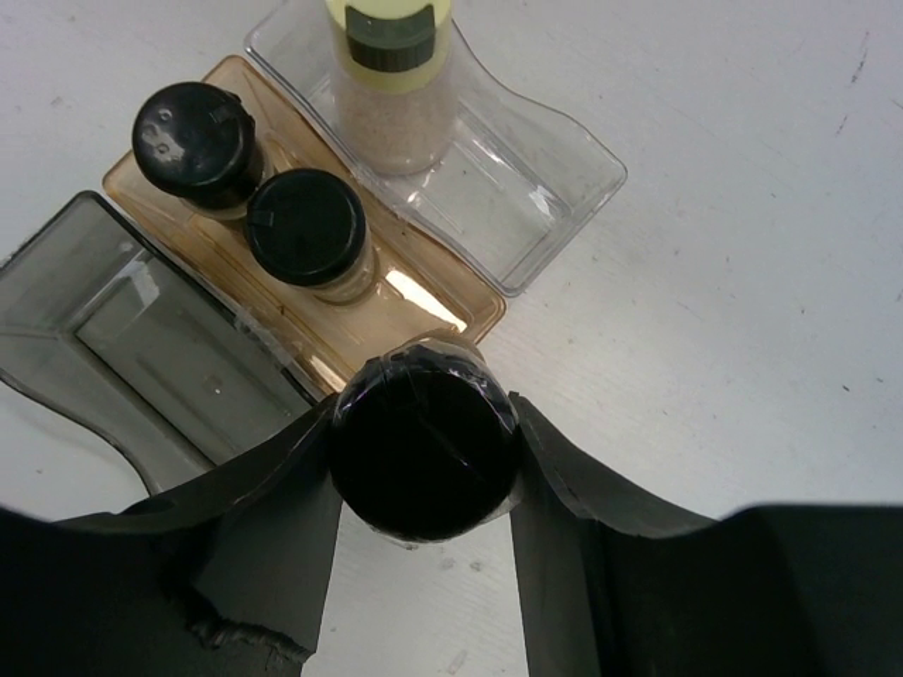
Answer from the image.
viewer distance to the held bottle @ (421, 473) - 4.8 inches
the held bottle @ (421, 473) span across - 1.7 inches
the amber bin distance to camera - 11.8 inches
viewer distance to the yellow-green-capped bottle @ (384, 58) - 7.7 inches
